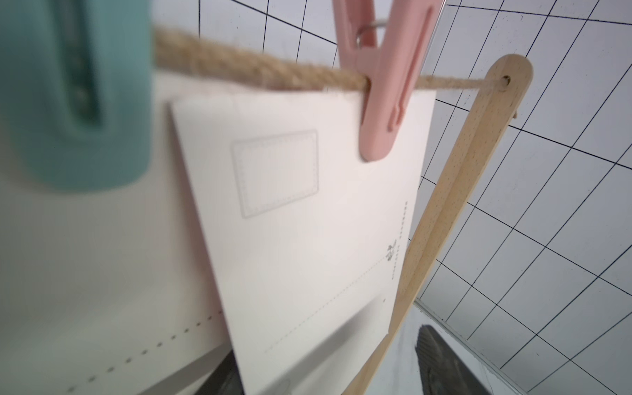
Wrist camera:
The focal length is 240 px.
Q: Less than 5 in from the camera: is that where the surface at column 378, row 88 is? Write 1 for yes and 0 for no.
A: 1
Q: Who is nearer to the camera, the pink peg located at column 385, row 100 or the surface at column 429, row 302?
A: The pink peg located at column 385, row 100
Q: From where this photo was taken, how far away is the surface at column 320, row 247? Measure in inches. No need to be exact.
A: Approx. 3 in
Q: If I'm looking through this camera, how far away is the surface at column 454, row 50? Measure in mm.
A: Approx. 465 mm
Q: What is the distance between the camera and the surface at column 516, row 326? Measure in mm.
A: Approx. 463 mm
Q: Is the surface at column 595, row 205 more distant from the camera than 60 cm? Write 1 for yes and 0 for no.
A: 0
